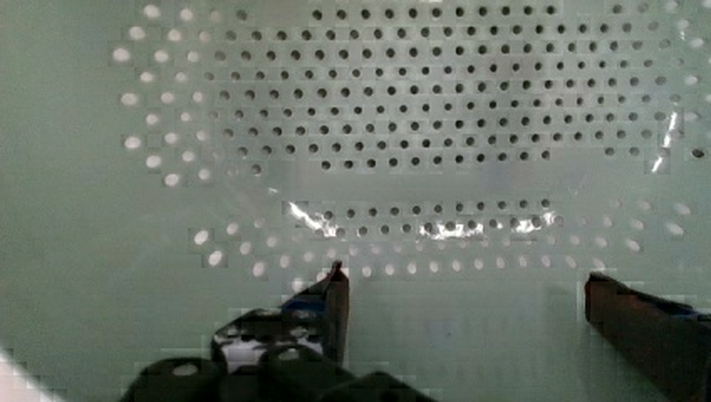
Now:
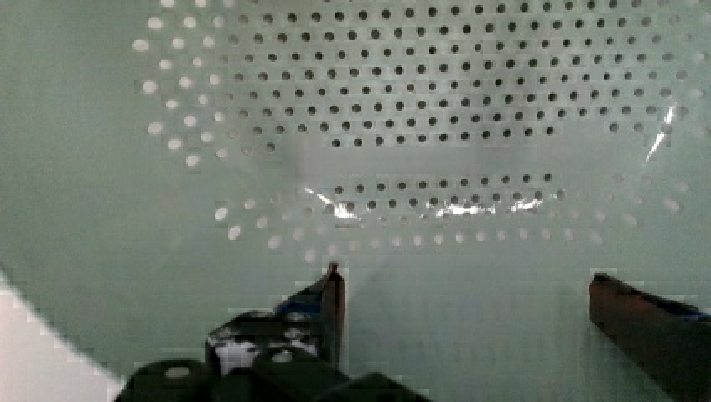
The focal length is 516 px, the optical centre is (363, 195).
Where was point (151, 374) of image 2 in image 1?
on the gripper
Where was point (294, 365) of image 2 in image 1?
on the gripper
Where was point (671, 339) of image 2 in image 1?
on the gripper
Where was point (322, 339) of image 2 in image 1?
on the gripper
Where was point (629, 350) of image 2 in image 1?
on the gripper
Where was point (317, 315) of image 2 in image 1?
on the gripper
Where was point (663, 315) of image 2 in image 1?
on the gripper
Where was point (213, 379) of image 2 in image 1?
on the gripper
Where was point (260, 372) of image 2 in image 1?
on the gripper
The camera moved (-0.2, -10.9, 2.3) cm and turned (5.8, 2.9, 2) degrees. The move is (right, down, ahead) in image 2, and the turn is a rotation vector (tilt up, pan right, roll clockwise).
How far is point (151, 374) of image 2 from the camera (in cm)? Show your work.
In image 1: it moves with the camera, so can't triangulate
Estimated depth ≈ 9.8 cm
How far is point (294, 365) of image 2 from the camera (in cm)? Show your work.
In image 1: it moves with the camera, so can't triangulate
Estimated depth ≈ 9.9 cm
